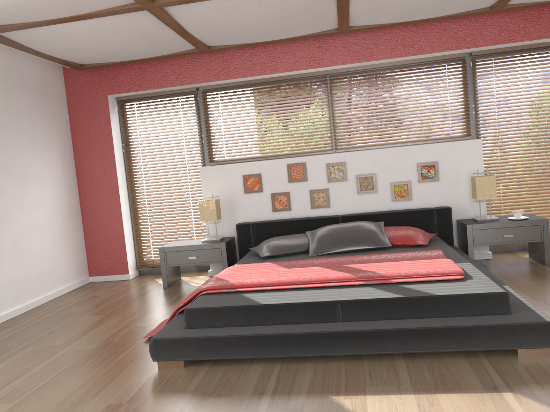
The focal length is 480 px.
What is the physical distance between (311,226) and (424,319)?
2.30 m

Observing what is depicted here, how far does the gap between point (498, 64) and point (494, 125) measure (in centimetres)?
63

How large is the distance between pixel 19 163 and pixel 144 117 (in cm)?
150

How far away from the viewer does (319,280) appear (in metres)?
3.08

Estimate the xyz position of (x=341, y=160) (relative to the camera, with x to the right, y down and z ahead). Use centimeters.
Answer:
(69, -47, 491)

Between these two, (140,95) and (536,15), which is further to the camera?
(140,95)

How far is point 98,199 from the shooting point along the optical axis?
5457 mm

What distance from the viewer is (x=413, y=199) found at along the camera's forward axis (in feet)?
15.9

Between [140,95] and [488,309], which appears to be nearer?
[488,309]

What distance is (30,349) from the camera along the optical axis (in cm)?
334

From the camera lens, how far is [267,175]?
5.04 meters

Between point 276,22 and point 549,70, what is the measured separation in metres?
2.87

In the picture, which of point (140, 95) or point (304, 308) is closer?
point (304, 308)

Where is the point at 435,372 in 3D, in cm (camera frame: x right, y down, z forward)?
(80, 83, 238)

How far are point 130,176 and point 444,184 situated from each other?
348 centimetres

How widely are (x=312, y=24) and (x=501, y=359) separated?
3.14 meters

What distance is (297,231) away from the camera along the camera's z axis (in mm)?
4851

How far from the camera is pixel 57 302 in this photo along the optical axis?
469 centimetres

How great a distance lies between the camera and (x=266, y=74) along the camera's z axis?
5.04m

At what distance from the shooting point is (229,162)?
5.35 m

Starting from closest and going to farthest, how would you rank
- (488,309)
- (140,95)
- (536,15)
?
(488,309)
(536,15)
(140,95)

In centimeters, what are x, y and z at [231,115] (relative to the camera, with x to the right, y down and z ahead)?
(-49, -102, 532)

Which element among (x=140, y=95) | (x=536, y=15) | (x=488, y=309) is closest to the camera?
(x=488, y=309)
